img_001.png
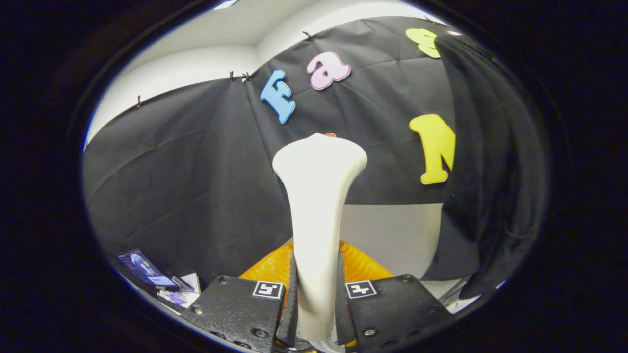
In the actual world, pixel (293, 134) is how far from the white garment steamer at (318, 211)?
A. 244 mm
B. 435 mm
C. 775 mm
C.

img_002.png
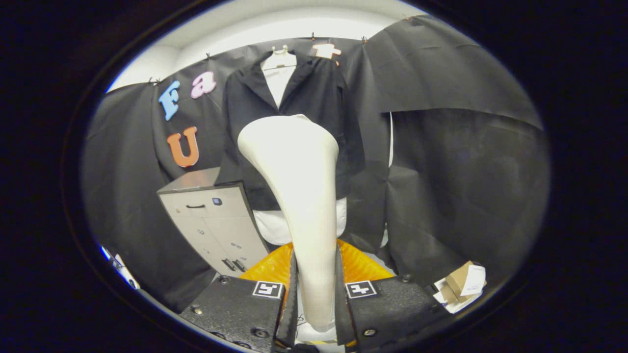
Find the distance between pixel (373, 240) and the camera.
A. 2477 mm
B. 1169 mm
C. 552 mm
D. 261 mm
B.

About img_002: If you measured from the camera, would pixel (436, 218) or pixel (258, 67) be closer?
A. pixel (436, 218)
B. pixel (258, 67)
B.

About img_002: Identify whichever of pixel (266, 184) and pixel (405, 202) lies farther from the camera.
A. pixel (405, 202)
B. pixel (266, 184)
A.

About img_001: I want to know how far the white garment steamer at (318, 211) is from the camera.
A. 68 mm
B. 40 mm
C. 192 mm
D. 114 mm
D.

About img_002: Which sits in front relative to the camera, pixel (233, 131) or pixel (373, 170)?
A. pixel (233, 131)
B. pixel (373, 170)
A.

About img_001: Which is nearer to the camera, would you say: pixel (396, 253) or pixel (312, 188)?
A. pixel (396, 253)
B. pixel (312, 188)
B.

